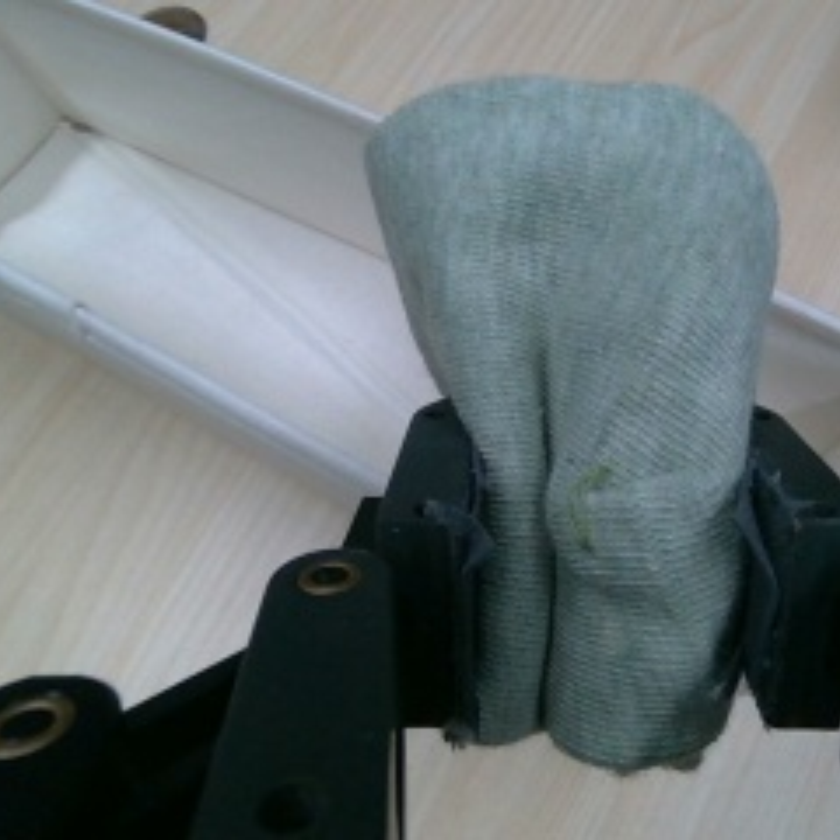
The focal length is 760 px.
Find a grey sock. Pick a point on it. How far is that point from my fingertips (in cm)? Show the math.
Where the fingertips would meet: at (590, 470), depth: about 11.4 cm
Grey sock: at (579, 351), depth: about 8.8 cm
Ahead = object depth - fingertip depth = 8.8 - 11.4 = -2.6 cm
Right of the fingertips: about -0.3 cm
Down from the fingertips: about -1.5 cm
Distance = sqrt(ahead^2 + right^2 + down^2) = sqrt((-2.6)^2 + (-0.3)^2 + (-1.5)^2) = 3.0 cm
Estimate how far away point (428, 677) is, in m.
0.080
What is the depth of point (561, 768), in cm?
26.6
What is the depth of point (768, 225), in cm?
8.9
